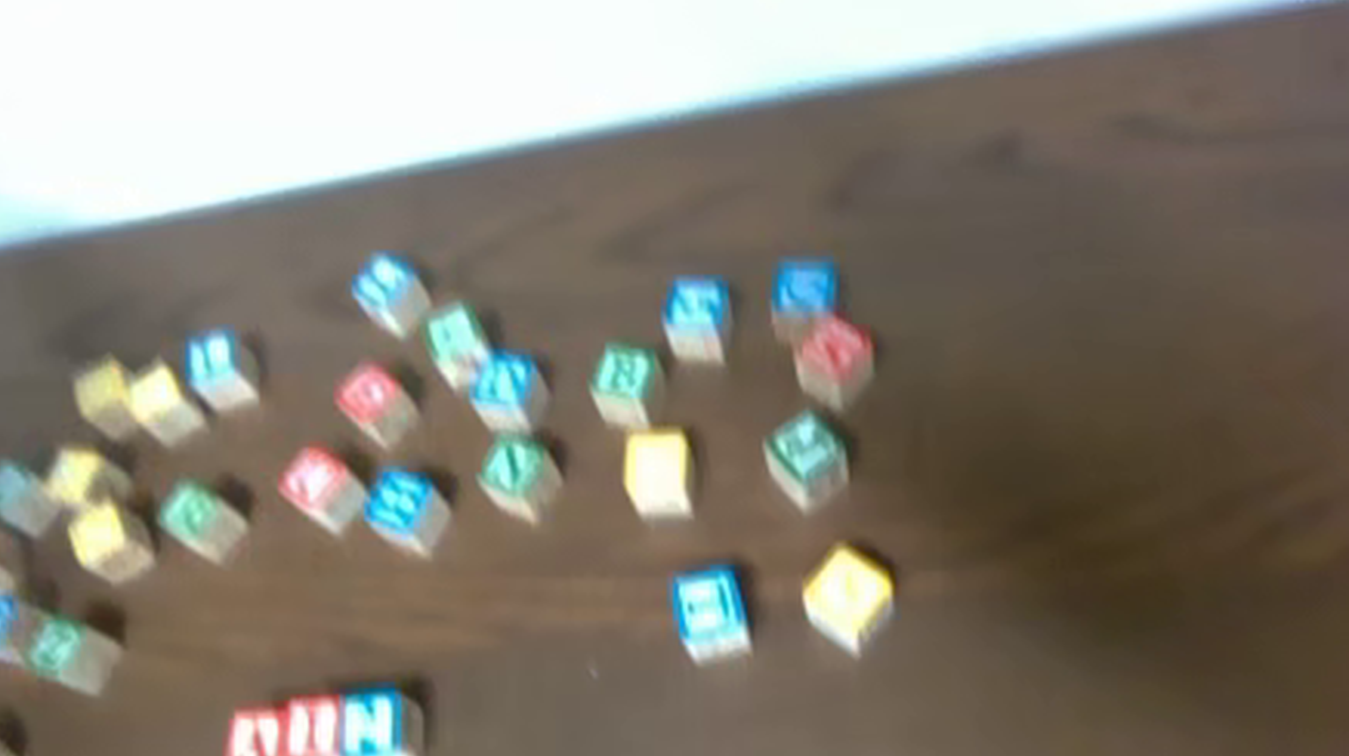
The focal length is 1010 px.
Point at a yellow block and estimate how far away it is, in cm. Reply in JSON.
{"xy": [850, 590], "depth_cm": 45.6}
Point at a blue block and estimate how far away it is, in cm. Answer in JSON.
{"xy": [810, 282], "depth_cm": 53.3}
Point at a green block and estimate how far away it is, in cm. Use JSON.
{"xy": [810, 452], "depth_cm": 49.2}
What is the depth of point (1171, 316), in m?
0.515
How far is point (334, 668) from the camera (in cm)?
53.3
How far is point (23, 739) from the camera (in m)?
0.556
